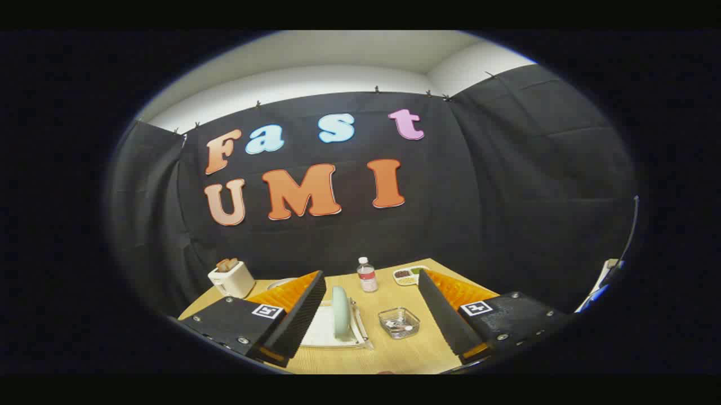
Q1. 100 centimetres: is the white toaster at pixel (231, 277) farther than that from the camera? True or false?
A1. false

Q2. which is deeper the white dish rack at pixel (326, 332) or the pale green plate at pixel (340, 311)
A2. the white dish rack

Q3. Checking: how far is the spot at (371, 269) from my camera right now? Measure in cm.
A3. 59.0 centimetres

